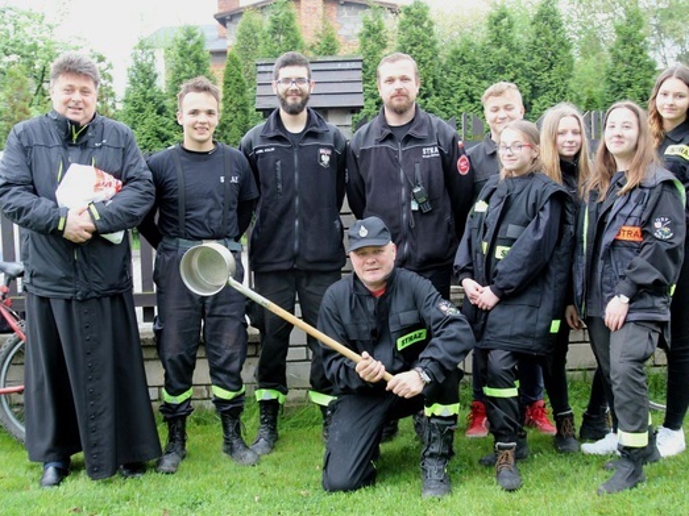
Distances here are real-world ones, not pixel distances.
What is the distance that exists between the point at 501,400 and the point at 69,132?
9.52ft

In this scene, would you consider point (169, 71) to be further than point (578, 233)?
Yes

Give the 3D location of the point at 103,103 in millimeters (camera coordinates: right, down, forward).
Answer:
(-6043, -3881, 18980)

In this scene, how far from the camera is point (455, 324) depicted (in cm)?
419

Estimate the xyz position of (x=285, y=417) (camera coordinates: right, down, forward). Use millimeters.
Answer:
(-451, 1217, 5752)

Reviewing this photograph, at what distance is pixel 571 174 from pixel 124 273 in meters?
2.77

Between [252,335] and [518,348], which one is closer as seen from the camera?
[518,348]

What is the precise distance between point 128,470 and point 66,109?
2158 mm

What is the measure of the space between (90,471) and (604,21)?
30460mm

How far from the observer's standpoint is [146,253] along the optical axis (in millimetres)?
5890

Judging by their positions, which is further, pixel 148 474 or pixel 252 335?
pixel 252 335

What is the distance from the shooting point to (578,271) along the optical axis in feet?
14.3

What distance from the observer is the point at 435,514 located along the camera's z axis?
3.80 meters

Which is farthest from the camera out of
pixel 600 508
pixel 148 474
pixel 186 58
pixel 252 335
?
pixel 186 58

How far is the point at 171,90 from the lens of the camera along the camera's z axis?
16.4 m

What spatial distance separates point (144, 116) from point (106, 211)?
39.8ft

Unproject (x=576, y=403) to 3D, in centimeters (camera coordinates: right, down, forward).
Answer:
(176, 111, 573)

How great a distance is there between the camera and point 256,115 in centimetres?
1665

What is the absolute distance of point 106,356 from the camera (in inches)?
172

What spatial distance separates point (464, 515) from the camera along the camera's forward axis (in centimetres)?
377

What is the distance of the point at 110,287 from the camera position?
4.38 m

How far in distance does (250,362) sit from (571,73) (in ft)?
39.2

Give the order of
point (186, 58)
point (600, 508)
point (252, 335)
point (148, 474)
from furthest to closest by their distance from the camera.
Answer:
point (186, 58) → point (252, 335) → point (148, 474) → point (600, 508)
